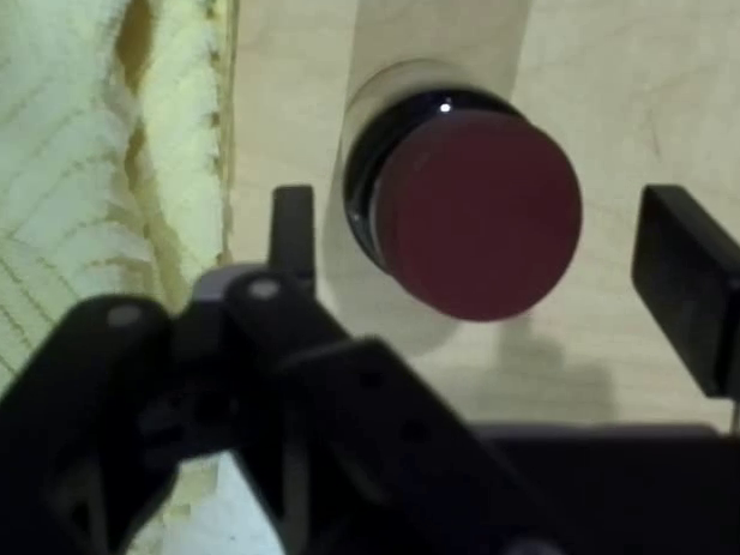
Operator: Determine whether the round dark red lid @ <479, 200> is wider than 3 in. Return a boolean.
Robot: False
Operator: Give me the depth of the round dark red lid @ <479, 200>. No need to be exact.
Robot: 16 cm.
